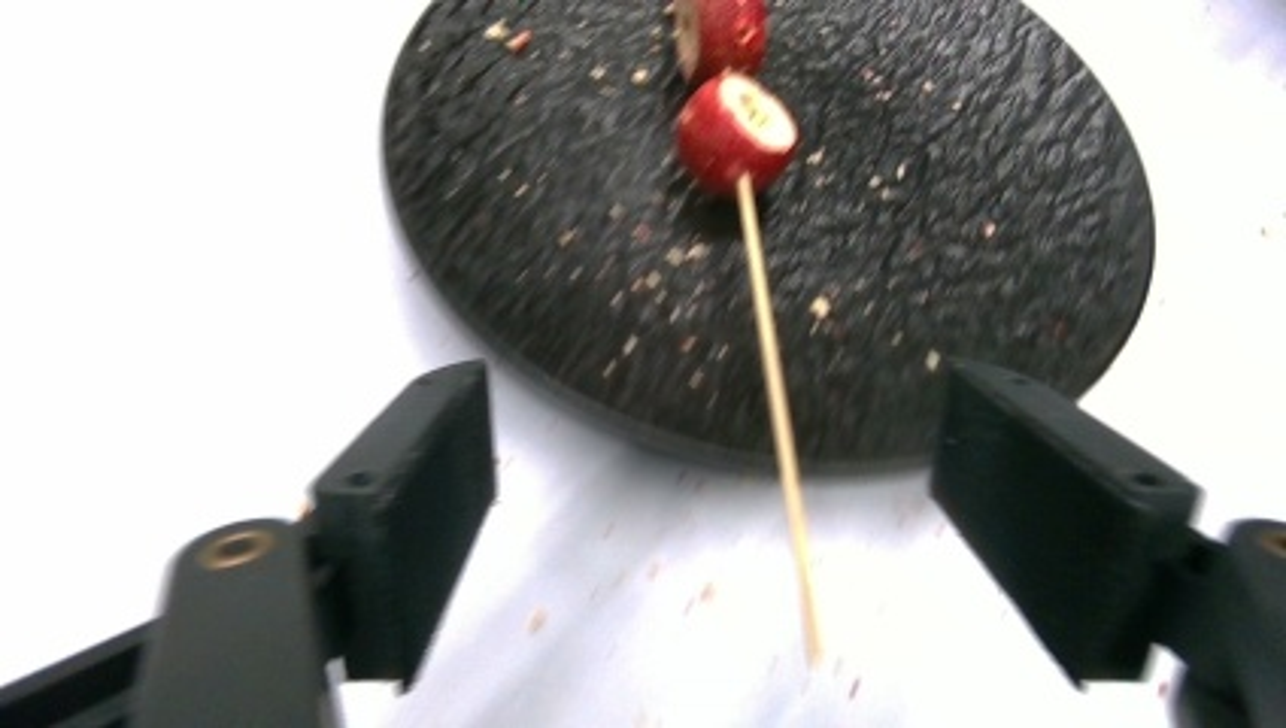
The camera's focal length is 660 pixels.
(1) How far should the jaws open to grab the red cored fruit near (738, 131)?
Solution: Approx. 0.031 m.
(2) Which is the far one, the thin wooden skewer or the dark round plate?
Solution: The dark round plate.
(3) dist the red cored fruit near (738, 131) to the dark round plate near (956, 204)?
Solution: Approx. 0.068 m.
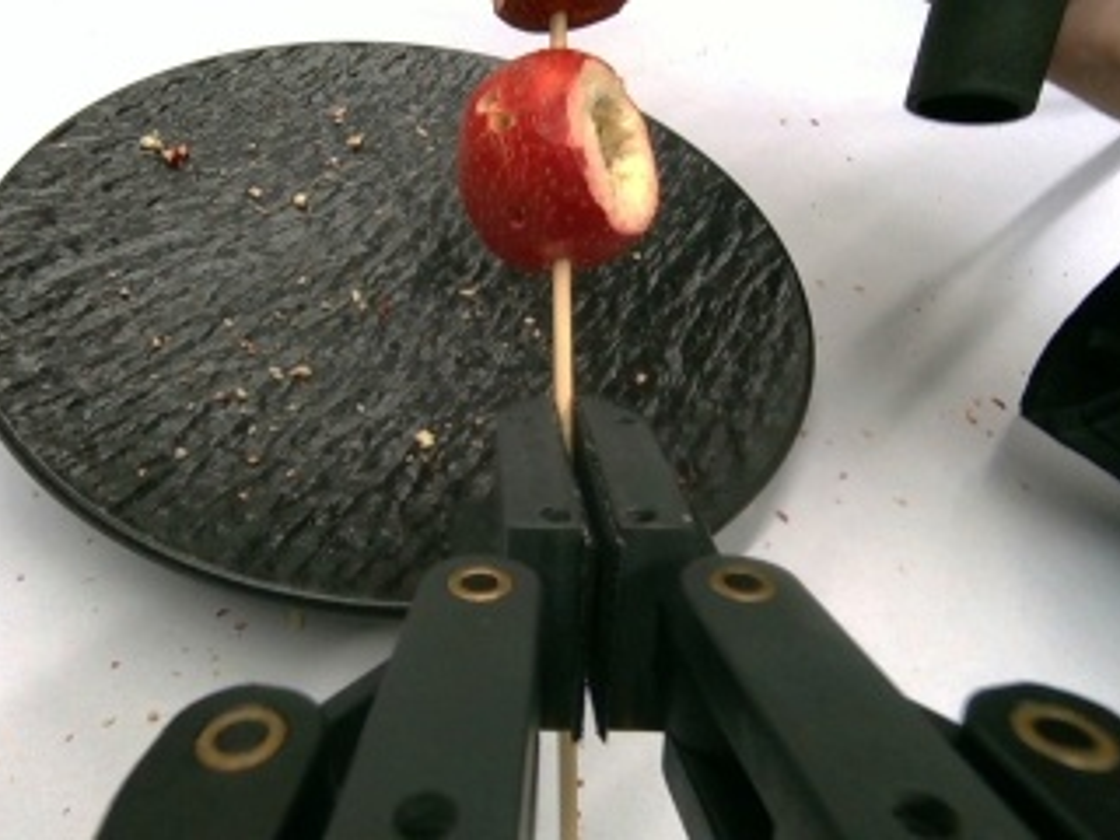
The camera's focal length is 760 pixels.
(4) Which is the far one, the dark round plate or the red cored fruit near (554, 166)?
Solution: The dark round plate.
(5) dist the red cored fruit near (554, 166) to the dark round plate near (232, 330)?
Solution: Approx. 0.113 m.
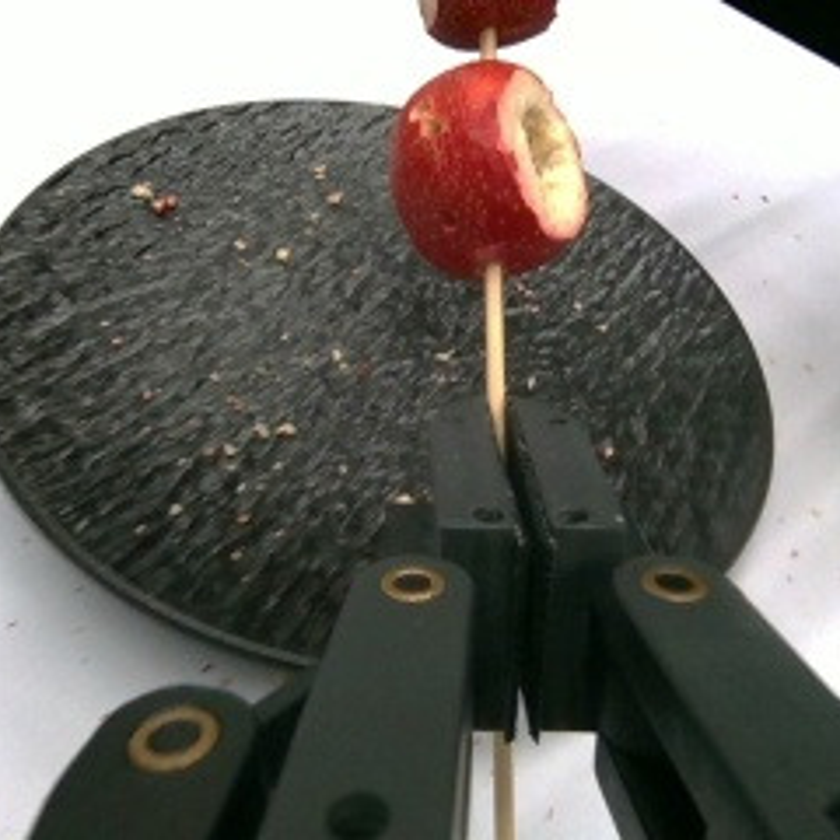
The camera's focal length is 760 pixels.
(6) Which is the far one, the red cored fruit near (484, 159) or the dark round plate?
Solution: The dark round plate.
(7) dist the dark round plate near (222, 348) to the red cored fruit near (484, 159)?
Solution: Approx. 0.118 m.
